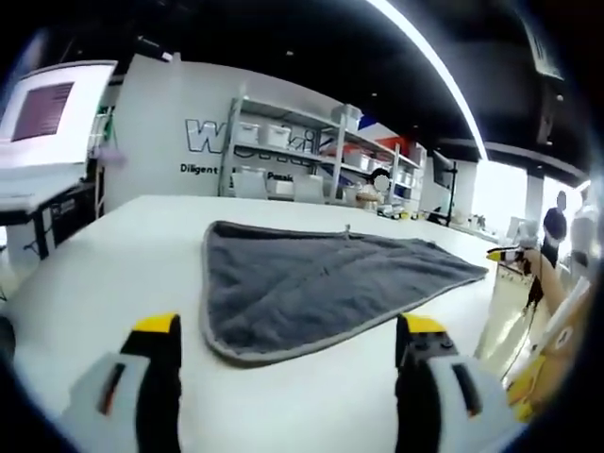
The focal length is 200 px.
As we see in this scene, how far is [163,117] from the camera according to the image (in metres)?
1.874

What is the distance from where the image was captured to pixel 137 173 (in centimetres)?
187.4

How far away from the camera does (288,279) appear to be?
0.265 metres

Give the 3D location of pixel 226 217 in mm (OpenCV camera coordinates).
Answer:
(-227, -28, 615)

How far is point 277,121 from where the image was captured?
271.1 centimetres

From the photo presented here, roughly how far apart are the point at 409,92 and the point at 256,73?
2.701m

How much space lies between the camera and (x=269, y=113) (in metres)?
2.442

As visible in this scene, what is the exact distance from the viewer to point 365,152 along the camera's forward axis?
3.846 meters

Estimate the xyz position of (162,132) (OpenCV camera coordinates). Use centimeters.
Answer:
(-175.8, -122.7, 194.2)

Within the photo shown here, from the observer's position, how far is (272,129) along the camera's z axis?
81.79 inches

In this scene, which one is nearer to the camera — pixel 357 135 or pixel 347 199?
pixel 357 135

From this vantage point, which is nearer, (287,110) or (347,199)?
(287,110)

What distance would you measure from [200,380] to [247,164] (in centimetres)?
288.0

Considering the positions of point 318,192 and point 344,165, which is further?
point 344,165

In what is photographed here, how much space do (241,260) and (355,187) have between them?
323.7 cm

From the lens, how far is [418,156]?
4.393 metres

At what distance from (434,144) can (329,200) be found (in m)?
4.610

